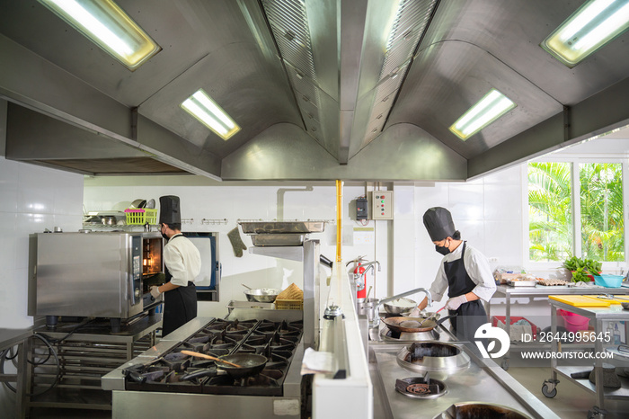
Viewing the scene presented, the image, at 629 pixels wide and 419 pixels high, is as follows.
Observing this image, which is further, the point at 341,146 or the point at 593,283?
the point at 593,283

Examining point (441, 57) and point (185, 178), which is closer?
point (441, 57)

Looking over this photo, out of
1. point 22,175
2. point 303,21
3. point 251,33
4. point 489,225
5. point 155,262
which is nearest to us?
point 303,21

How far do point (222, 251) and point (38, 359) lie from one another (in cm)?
202

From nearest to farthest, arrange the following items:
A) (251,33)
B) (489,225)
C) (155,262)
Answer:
(251,33) < (155,262) < (489,225)

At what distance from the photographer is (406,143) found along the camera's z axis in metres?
3.75

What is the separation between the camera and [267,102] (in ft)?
9.66

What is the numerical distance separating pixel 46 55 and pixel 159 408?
5.05 ft

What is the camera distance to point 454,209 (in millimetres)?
4430

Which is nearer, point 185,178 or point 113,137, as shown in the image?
point 113,137

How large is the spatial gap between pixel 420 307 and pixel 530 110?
5.47 ft

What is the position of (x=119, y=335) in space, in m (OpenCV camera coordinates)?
(-1.50, 0.97, 2.76)

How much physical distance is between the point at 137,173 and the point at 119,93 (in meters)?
2.18

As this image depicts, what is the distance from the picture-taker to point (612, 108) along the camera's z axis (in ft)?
5.78

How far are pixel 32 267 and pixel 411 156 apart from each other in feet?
11.6

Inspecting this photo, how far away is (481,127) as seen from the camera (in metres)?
2.79

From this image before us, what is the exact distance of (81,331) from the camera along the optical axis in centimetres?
282

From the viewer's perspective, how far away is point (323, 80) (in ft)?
5.57

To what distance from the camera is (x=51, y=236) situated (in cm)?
283

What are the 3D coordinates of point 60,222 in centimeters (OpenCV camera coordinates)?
(-226, 12, 321)

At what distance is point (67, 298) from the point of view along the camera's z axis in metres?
2.86

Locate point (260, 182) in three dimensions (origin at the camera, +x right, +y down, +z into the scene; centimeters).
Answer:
(-66, -33, 434)

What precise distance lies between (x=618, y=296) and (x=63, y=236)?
5.43 metres
